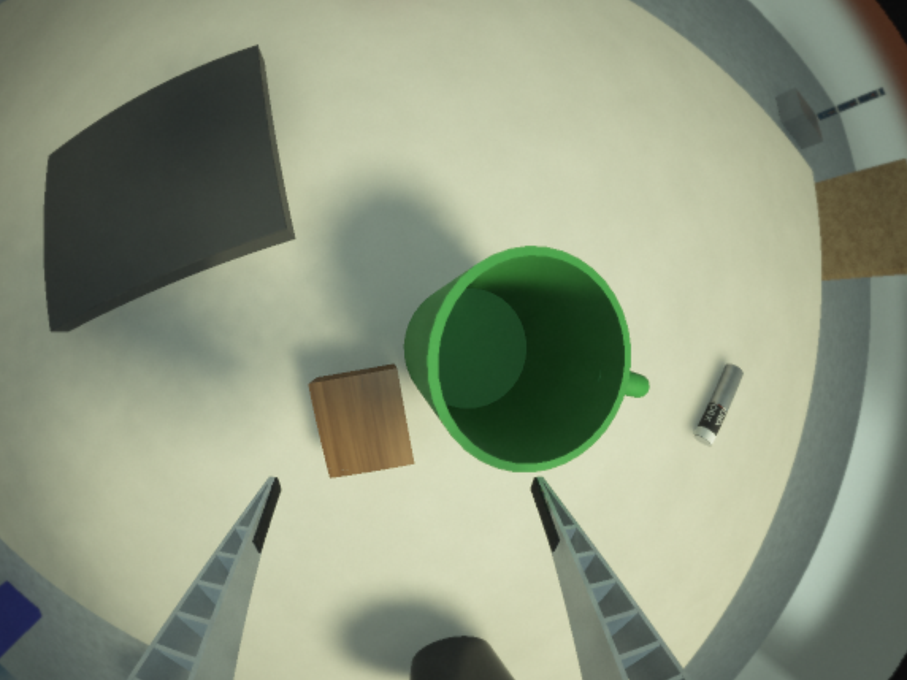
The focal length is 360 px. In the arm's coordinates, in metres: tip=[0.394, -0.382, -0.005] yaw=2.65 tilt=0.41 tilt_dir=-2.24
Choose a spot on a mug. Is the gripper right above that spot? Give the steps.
Mug: at (524, 359)
Spot straight below the gripper: (399, 456)
Gap right in the picture ~ 0.070 m
Gap up in the picture ~ 0.044 m
Picture right, in the arm's axes = (cos(yaw), sin(yaw)) = (cos(2.65), sin(2.65)) = (-0.882, 0.472)
Picture up, in the arm's axes = (-sin(yaw), cos(yaw)) = (-0.472, -0.882)
Move = gap right * picture right + gap up * picture up = 0.070 * (-0.882, 0.472) + 0.044 * (-0.472, -0.882) = (-0.083, -0.006) m
Goal = tip + move = (0.394, -0.382) + (-0.083, -0.006) = (0.311, -0.388) m
Length of the move = sqrt((-0.083)**2 + (-0.006)**2) = 0.083 m
Lined up (within 0.02 m)? 0.083 >= 0.02, so no
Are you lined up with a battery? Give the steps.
Battery: at (719, 404)
Spot straight below the gripper: (399, 456)
Gap right in the picture ~ 0.239 m
Gap up in the picture ~ 0.009 m
Picture right, in the arm's axes = (cos(yaw), sin(yaw)) = (cos(2.65), sin(2.65)) = (-0.882, 0.472)
Picture up, in the arm's axes = (-sin(yaw), cos(yaw)) = (-0.472, -0.882)
Move = gap right * picture right + gap up * picture up = 0.239 * (-0.882, 0.472) + 0.009 * (-0.472, -0.882) = (-0.215, 0.105) m
Goal = tip + move = (0.394, -0.382) + (-0.215, 0.105) = (0.179, -0.277) m
Length of the move = sqrt((-0.215)**2 + 0.105**2) = 0.239 m
Lined up (within 0.02 m)? 0.239 >= 0.02, so no
